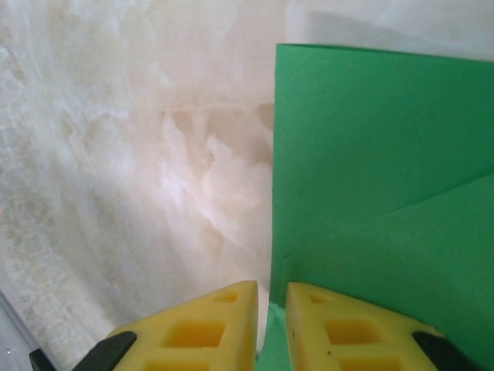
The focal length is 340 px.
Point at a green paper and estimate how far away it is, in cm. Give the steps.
Location: (381, 131)
Opposite edges: (409, 314), (415, 54)
Size in the image = √((415 - 409)² + (314 - 54)²) = 260 px
Actual size ≈ 5.2 cm
Distance = focal length × actual size / size in the image = 340 × 5.2 / 260 = 6.8 cm
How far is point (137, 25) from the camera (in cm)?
10.6
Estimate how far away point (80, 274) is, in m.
0.207
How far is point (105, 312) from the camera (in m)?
0.194
